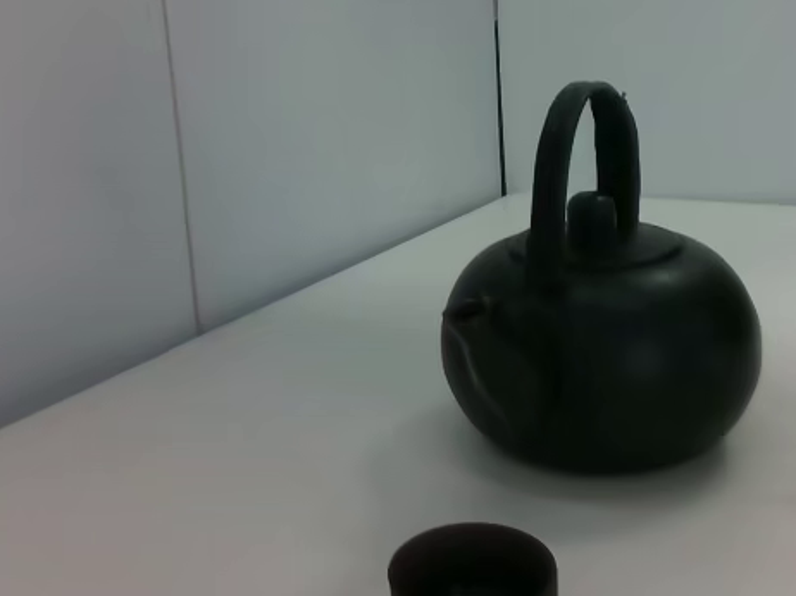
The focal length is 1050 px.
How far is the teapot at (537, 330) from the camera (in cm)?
44.4
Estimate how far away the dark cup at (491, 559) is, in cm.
32.8
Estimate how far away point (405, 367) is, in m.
0.57
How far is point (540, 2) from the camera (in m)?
0.91
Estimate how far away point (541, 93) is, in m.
0.94
